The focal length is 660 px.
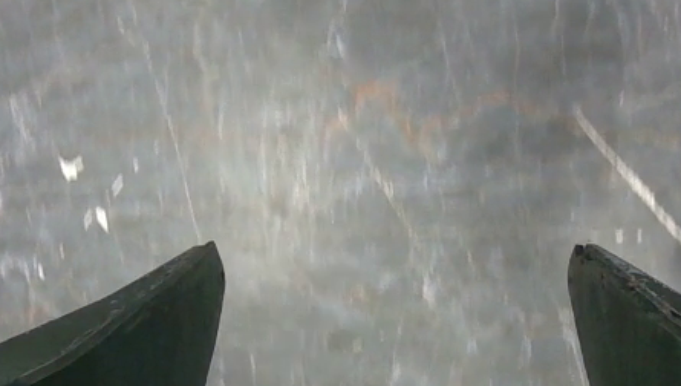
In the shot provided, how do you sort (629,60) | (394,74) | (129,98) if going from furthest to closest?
(129,98) → (394,74) → (629,60)

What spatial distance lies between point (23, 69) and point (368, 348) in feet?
0.61

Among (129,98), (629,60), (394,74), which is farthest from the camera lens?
(129,98)

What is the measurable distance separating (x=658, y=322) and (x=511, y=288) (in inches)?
6.46

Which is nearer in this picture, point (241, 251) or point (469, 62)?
point (469, 62)

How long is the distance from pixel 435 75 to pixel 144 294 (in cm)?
16.1

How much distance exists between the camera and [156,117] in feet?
0.92

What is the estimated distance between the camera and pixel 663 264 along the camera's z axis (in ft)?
0.79

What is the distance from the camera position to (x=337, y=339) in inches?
11.03

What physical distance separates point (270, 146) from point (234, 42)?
0.141ft

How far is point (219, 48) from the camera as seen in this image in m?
0.27

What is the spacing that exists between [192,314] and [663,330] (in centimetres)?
8.4

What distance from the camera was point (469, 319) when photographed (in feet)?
0.86

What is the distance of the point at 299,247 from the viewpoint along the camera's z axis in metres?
0.28

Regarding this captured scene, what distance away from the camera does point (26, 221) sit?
0.31m

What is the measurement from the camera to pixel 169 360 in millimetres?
118

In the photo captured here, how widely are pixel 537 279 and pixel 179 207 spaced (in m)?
0.15

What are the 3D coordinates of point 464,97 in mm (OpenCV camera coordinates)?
(47, -36, 245)

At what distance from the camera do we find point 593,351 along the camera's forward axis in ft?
0.42

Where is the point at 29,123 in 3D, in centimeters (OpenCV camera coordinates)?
(-13.2, -3.0, 29.5)

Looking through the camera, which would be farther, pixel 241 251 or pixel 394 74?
pixel 241 251

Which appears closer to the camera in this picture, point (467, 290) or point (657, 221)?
point (657, 221)

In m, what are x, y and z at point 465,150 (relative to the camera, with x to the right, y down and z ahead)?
(0.048, -0.016, 0.249)
